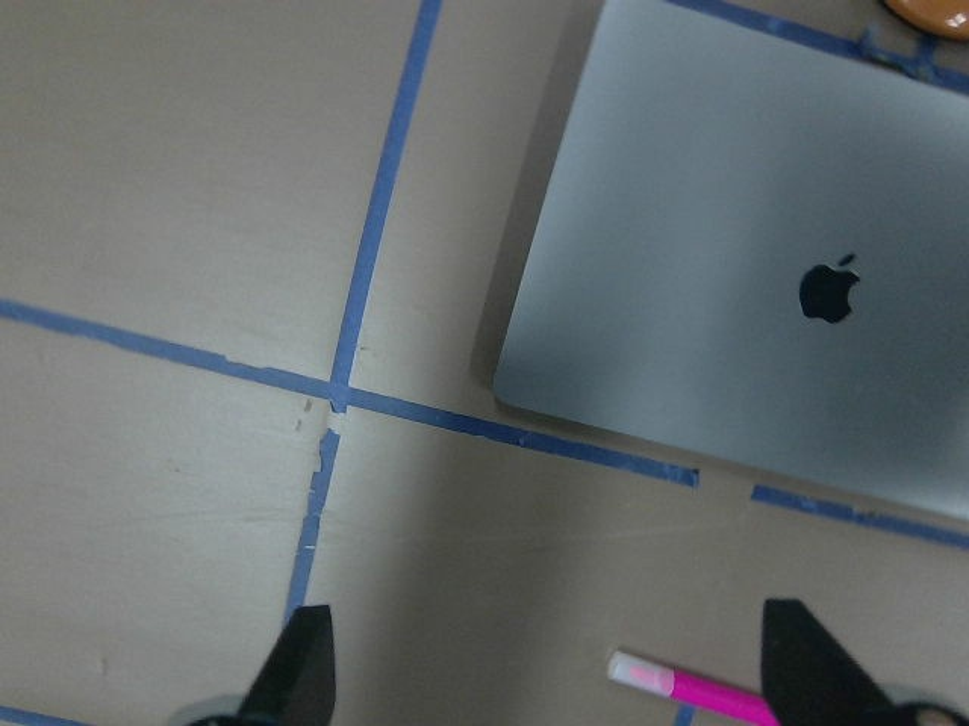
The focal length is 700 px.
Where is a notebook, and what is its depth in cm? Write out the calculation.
Pixel: (757, 257)
Edge pixels: (728, 458), (836, 38)
Size in pixels = sqrt((836 - 728)^2 + (458 - 38)^2) = 434 px
Real size: about 22.4 cm
Depth = focal length * real size / size in pixels = 700 * 22.4 / 434 = 36.1 cm
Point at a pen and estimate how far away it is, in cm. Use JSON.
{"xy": [689, 688], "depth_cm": 40.9}
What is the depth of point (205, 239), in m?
0.369
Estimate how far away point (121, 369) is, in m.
0.380
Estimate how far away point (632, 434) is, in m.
0.379
